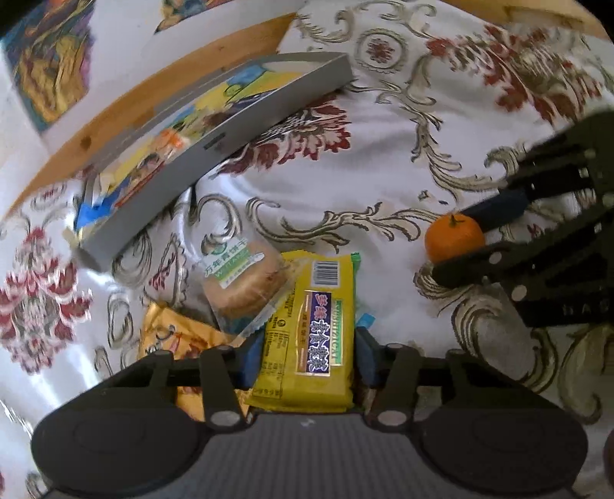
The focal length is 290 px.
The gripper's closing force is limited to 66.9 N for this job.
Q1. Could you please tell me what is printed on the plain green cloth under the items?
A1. The cloth isn't plain green; it is whitish with a red and beige floral pattern.

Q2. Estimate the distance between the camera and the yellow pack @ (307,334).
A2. ~147 millimetres

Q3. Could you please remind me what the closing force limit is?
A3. 66.9 N

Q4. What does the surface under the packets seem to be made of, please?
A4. Patterned fabric

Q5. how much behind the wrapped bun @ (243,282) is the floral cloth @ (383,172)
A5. ~69 millimetres

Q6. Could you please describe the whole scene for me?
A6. A black gripper is reaching over a cloth with a red and beige floral pattern, with a shiny yellow packet near its jaws and a clear-wrapped brown item just behind it. A long grey-edged box or tray with a colourful picture in it lies further back. On the right, another black gripper-like arm is next to a small orange round object.

